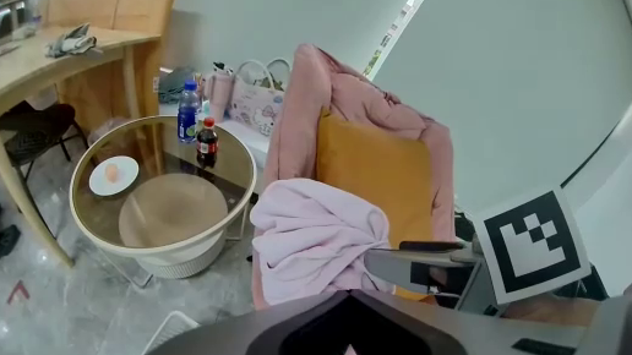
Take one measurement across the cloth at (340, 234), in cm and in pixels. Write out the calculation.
Actual size: about 18.6 cm
Edge pixels: (254, 245), (388, 229)
Size in the image = sqrt((388 - 254)^2 + (245 - 229)^2) = 135 px
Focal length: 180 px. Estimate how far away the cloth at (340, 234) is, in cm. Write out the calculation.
Depth = focal length * actual size / size in the image = 180 * 18.6 / 135 = 24.8 cm
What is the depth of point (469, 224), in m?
1.18
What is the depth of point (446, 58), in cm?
61.5
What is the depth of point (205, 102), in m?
0.70
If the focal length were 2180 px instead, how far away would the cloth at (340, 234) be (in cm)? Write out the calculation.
Depth = focal length * actual size / size in the image = 2180 * 18.6 / 135 = 300.4 cm
